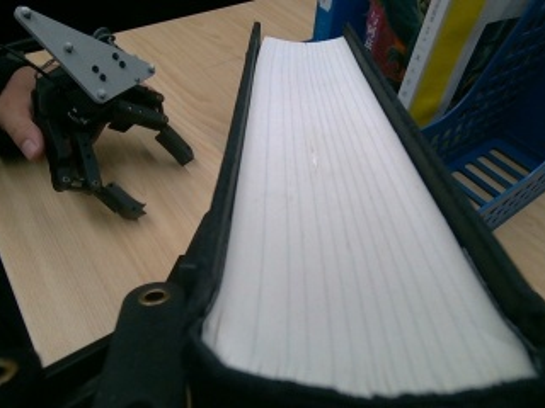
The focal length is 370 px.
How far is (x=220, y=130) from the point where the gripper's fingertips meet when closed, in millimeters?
331

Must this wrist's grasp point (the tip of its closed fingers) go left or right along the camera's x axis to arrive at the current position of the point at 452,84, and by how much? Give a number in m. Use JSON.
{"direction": "right", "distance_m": 0.145}

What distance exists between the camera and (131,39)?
54.2cm

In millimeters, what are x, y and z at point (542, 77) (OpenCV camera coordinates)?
(282, -132, 379)

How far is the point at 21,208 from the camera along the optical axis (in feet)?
1.101

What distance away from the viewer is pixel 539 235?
0.354 meters

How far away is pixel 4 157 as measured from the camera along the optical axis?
375 millimetres

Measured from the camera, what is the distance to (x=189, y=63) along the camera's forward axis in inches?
20.07

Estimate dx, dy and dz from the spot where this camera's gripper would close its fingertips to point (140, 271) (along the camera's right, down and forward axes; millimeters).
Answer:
(-117, 48, 189)

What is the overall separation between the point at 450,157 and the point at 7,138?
1.440 feet

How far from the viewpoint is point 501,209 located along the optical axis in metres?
0.301

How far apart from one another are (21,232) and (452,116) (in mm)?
389

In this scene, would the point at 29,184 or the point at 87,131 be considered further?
the point at 29,184

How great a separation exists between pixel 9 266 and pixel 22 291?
3.0 cm

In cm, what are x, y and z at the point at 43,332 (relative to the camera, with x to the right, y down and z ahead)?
(-16.4, 9.2, 26.6)

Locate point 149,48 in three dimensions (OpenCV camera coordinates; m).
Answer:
(-0.176, -0.223, 0.529)

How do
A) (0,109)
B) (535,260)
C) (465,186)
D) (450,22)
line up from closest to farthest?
(450,22) < (0,109) < (535,260) < (465,186)

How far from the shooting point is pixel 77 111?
0.294 metres

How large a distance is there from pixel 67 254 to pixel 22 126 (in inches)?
4.23

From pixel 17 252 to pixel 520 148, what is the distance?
0.527 meters

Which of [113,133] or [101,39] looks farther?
[113,133]

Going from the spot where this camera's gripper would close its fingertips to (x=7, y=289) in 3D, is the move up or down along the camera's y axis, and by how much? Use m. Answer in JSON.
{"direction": "down", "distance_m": 0.071}

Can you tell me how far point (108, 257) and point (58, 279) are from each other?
3.9 centimetres

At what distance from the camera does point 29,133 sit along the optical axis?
0.292 m

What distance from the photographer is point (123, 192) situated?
31.3cm

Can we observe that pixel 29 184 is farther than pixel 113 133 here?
No

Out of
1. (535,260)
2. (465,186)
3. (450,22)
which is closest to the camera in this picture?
(450,22)
